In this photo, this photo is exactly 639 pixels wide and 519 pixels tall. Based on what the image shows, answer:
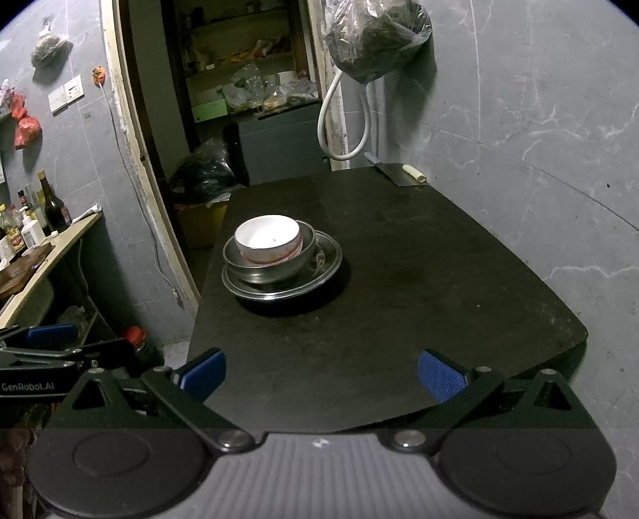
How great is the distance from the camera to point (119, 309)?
119.5 centimetres

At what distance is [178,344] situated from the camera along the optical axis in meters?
1.374

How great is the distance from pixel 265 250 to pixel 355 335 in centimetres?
14.8

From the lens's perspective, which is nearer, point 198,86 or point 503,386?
point 503,386

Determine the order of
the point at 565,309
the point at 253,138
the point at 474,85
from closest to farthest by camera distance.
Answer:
1. the point at 565,309
2. the point at 474,85
3. the point at 253,138

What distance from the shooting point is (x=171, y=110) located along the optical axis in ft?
6.026

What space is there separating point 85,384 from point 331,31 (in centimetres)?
75.0

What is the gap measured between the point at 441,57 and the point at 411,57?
3.72 inches

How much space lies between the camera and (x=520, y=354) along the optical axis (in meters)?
0.259

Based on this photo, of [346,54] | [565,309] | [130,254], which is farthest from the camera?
[130,254]

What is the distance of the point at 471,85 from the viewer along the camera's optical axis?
0.408 metres

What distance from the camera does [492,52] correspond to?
32.3cm

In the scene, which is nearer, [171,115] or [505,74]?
[505,74]

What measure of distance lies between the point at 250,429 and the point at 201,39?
94.71 inches

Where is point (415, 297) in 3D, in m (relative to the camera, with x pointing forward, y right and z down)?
(0.362, 0.119, 0.046)

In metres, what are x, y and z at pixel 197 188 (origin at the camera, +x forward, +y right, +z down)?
(1.843, -0.804, -0.478)

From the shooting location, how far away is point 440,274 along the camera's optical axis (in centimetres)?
39.2

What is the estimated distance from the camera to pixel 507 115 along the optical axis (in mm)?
350

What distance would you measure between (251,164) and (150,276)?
700 mm

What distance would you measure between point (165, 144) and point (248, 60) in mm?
862

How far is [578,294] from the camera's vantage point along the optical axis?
280 millimetres

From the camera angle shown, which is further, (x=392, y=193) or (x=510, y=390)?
(x=392, y=193)

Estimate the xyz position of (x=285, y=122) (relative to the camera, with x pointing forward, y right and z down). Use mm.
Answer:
(1311, -162, -646)
